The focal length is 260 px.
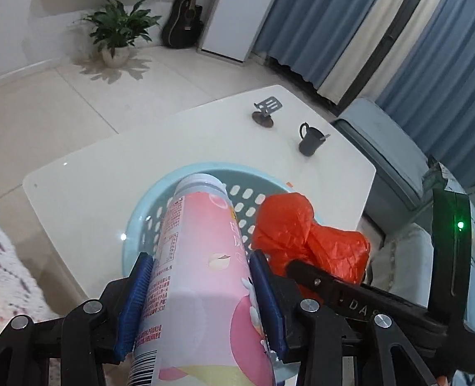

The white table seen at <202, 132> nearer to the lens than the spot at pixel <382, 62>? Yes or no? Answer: yes
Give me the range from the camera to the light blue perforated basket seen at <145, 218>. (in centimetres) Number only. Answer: 23.9
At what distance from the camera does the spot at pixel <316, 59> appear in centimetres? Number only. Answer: 221.3
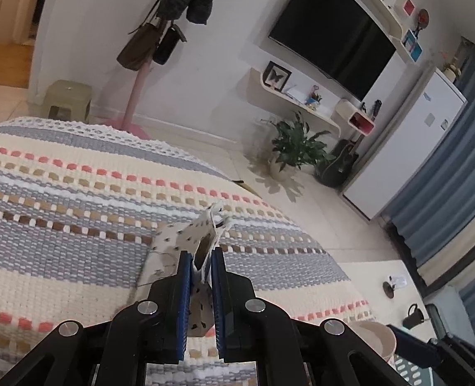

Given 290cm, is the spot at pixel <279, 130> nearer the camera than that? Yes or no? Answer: yes
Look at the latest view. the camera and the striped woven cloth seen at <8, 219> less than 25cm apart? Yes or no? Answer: yes
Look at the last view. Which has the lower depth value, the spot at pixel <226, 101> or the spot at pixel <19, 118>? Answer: spot at pixel <19, 118>
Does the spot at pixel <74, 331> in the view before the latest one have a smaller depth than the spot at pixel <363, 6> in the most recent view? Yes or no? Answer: yes
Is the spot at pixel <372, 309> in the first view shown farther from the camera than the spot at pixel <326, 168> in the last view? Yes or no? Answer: no
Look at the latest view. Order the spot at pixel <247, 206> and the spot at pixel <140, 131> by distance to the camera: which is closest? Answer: spot at pixel <247, 206>
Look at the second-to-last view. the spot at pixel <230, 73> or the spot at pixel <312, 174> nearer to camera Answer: spot at pixel <312, 174>
